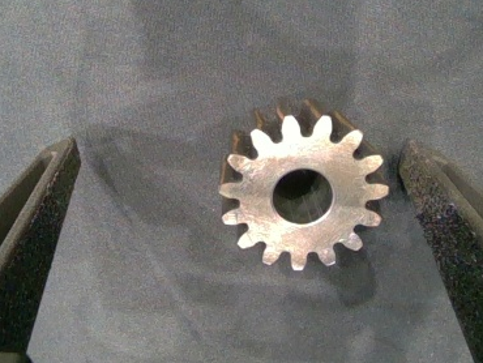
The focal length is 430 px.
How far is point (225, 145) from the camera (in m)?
0.130
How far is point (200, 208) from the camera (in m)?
0.138
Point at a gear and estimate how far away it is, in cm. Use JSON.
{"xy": [303, 191], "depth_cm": 11.9}
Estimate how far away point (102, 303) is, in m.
0.154
